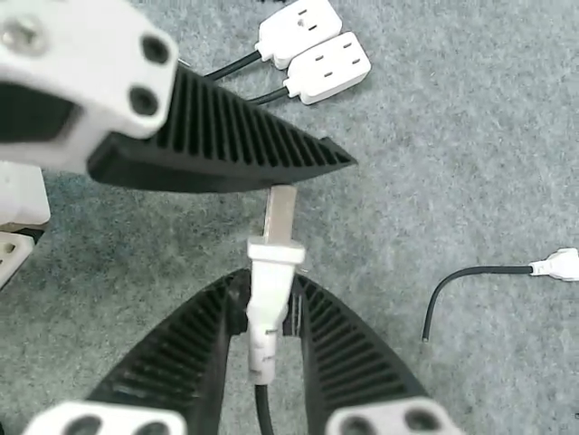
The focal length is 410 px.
[INFO] estimated depth of the surface at column 507, row 268: 0.29 m.
[INFO] viewer distance to the surface at column 90, row 35: 0.06 m.
[INFO] camera range to the surface at column 416, row 324: 0.27 m.
[INFO] depth to the surface at column 223, row 182: 0.09 m.
[INFO] depth of the surface at column 161, row 110: 0.07 m.
[INFO] the surface at column 402, row 41 distance to camera: 0.30 m.
